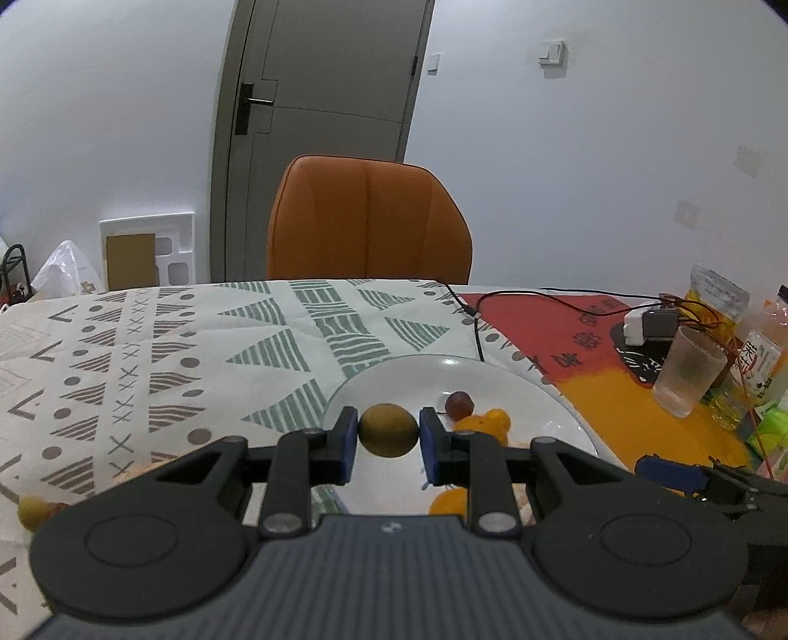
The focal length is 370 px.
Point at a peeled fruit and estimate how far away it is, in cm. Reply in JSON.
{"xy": [387, 427], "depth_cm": 13.0}
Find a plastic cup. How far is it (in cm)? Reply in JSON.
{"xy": [696, 358], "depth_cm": 33.1}
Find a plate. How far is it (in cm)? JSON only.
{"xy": [384, 485], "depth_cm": 22.6}
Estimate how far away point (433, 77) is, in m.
1.34
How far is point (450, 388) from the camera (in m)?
0.31
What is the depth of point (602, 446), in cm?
27.8
